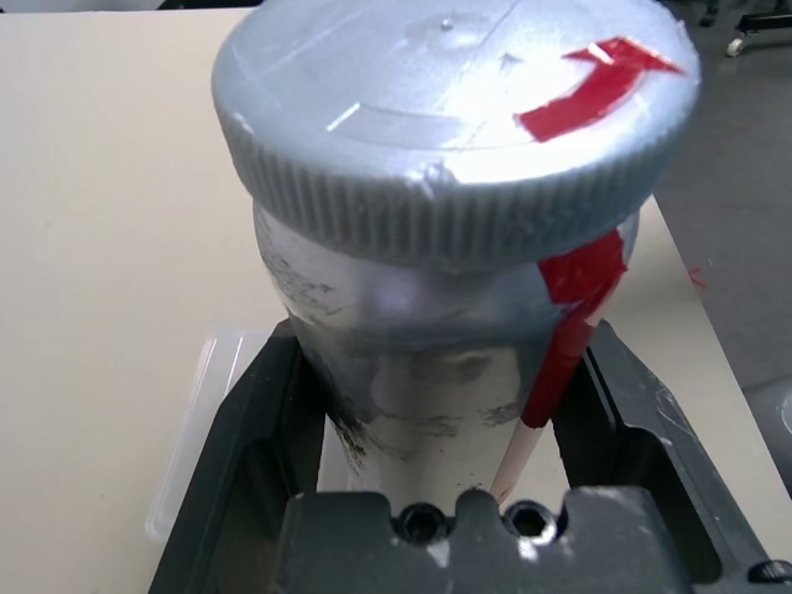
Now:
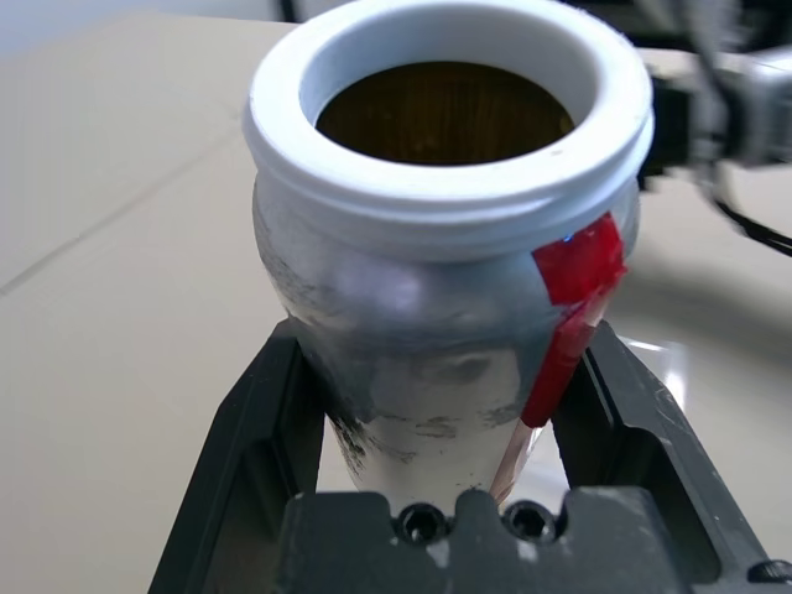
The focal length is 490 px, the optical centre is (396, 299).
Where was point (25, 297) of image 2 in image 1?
out of view
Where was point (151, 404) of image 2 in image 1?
out of view
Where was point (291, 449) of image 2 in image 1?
on the gripper
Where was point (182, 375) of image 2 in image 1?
out of view
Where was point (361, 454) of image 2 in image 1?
on the gripper
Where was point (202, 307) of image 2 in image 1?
out of view
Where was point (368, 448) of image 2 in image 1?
on the gripper
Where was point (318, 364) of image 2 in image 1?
on the gripper
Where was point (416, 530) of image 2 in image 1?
on the gripper
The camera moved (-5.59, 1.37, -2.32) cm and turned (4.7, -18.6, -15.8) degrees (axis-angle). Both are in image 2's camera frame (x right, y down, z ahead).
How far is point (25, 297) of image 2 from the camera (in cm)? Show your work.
Same point in image 1: out of view, so can't triangulate
Estimated depth ~ 32.8 cm
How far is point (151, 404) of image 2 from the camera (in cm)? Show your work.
Same point in image 1: out of view, so can't triangulate
Estimated depth ~ 26.5 cm
